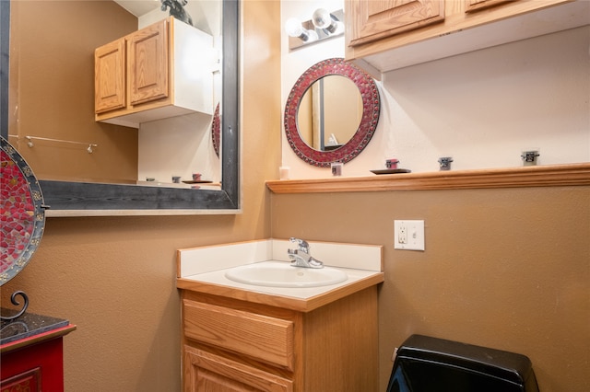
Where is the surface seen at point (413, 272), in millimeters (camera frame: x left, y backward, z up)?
(-462, -1464, -300)

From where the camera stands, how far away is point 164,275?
138 centimetres

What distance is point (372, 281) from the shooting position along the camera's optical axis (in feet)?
4.72

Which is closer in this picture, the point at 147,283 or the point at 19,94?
the point at 19,94

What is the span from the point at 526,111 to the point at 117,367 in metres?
1.66

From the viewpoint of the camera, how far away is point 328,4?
5.90 feet

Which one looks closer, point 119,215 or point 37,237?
point 37,237

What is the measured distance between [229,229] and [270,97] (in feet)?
2.31

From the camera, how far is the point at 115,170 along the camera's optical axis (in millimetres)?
1228

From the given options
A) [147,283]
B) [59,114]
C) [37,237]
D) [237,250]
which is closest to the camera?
[37,237]

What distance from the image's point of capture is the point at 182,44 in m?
1.46

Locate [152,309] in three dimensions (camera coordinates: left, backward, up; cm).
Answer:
(51, -134, -41)

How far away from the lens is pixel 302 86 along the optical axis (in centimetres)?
186

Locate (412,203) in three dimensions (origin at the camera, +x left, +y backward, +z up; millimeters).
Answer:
(-461, -1473, -31)

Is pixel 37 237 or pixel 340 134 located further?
pixel 340 134

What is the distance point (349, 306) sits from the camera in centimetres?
133

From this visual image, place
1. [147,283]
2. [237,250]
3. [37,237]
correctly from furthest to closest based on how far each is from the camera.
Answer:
[237,250] > [147,283] > [37,237]

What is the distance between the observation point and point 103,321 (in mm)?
1192

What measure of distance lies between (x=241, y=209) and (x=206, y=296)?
17.9 inches

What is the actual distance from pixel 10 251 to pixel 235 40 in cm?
123

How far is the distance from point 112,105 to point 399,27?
39.5 inches

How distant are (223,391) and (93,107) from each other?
3.39ft

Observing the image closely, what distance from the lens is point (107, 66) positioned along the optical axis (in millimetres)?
1223
